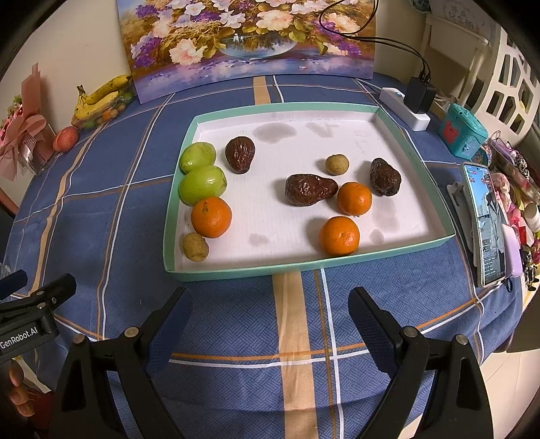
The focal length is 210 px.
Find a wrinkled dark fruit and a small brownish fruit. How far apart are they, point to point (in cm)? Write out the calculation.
Wrinkled dark fruit: pixel (240, 154), depth ≈ 21.8 cm
Small brownish fruit: pixel (195, 247), depth ≈ 17.5 cm
Offset across the image ≈ 10.6 cm
Depth offset = 21.8 − 17.5 = 4.3 cm
Total distance = √(offset across the image² + depth offset²) = √(10.6² + 4.3²) = 11.4 cm
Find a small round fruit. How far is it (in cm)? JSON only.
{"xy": [336, 164], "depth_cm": 21.0}
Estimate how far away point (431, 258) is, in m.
0.176
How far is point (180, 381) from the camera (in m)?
0.138
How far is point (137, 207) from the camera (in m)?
0.227
